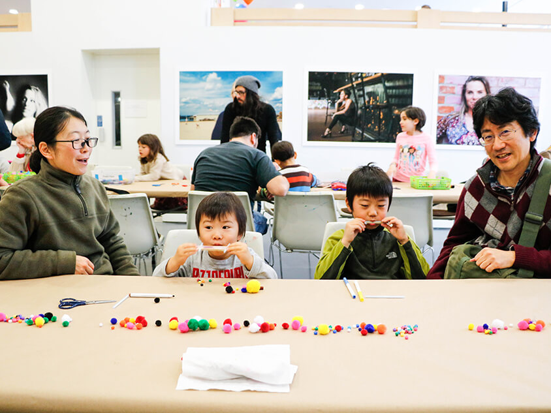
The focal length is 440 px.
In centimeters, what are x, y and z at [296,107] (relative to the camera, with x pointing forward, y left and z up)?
(632, -30, 143)

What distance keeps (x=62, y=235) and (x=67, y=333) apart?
2.31 feet

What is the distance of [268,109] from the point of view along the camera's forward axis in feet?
14.3

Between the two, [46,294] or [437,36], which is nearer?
[46,294]

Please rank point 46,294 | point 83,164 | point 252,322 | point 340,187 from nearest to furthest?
point 252,322
point 46,294
point 83,164
point 340,187

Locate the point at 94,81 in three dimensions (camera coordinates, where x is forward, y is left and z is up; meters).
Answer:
(6.78, 2.79, 1.93)

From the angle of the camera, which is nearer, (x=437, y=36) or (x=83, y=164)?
(x=83, y=164)

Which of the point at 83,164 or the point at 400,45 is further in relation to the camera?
the point at 400,45

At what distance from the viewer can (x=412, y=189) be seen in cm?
368

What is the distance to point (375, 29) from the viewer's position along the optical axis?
612 centimetres

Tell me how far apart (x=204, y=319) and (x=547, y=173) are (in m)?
1.34

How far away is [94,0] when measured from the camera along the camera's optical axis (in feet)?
20.5

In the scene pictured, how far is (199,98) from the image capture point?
6.32 metres

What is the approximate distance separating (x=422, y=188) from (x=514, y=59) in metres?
3.80

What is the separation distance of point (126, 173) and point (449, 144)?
15.0 feet

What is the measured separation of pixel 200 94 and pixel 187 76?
0.31 m

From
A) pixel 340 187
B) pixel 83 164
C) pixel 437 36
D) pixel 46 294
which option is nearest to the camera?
pixel 46 294

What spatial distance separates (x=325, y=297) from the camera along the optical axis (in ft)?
4.35

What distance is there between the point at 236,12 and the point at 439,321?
6.10m

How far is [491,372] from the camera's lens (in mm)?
884

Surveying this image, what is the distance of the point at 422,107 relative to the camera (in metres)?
6.27

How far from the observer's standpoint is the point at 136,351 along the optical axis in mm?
967

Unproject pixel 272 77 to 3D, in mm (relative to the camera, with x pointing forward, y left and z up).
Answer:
(6262, 41, 1851)
